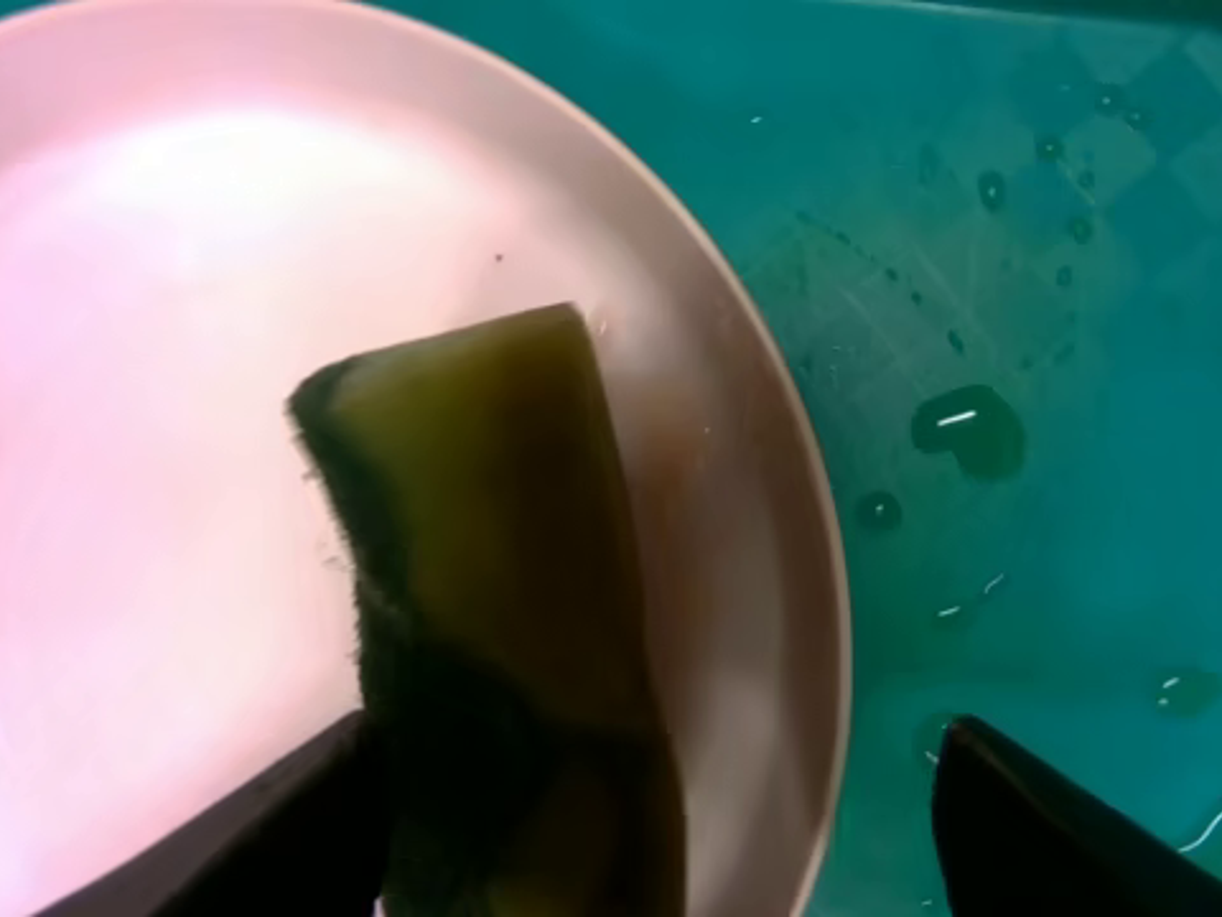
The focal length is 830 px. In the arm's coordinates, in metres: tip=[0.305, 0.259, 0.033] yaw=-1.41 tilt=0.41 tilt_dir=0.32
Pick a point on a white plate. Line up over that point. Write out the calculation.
White plate: at (199, 194)
Where the gripper would land: (674, 671)
Offset right in the image ≈ -0.081 m
Offset up in the image ≈ 0.077 m
Image right, in the arm's axes = (cos(yaw), sin(yaw)) = (cos(-1.41), sin(-1.41)) = (0.160, -0.987)
Image up, in the arm's axes = (-sin(yaw), cos(yaw)) = (0.987, 0.160)
Move = offset right × image right + offset up × image up = -0.081 × (0.160, -0.987) + 0.077 × (0.987, 0.160) = (0.063, 0.092) m
New position = tip + move = (0.305, 0.259) + (0.063, 0.092) = (0.368, 0.351) m
Distance to move = √(0.063² + 0.092²) = 0.112 m
Already lined up (within 0.02 m)? 0.112 ≥ 0.02, so no
